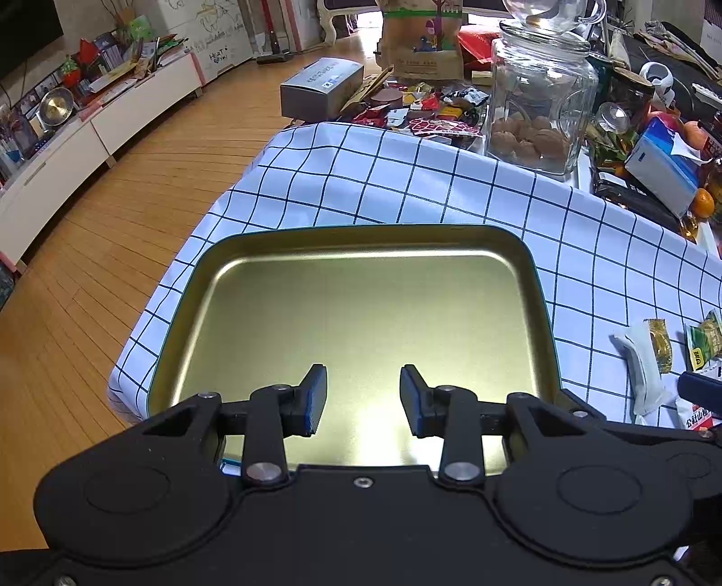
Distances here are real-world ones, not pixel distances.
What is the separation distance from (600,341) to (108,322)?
3.238 ft

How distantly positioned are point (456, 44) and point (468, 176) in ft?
1.056

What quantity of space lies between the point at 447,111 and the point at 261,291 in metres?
0.361

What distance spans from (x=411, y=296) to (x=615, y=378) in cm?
19.5

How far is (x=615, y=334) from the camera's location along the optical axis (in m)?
0.236

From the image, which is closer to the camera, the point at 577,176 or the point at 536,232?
the point at 536,232

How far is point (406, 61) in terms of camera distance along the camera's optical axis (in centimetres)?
47.4

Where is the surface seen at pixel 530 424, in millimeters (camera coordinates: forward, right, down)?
(72, 41, 33)

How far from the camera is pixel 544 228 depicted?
295 millimetres

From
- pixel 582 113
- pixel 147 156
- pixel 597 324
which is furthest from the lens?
pixel 147 156

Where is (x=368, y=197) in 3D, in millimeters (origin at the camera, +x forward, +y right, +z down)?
(322, 4, -95)

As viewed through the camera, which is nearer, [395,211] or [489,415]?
[489,415]

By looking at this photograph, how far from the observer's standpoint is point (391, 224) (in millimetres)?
292

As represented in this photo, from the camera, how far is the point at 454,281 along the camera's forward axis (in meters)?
0.289

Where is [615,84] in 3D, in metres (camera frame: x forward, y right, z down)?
(0.335, 0.390, -0.325)

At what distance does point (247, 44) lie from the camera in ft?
5.996

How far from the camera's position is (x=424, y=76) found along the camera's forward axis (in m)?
0.485

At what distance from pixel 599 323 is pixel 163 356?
0.377 meters

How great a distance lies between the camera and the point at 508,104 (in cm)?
30.8

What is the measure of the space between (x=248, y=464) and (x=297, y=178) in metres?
0.326

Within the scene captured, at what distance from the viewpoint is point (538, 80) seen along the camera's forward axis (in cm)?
26.4

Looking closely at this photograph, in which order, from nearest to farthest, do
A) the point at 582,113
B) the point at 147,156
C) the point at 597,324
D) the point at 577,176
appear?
the point at 597,324
the point at 582,113
the point at 577,176
the point at 147,156

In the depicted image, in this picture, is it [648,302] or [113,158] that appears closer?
[648,302]
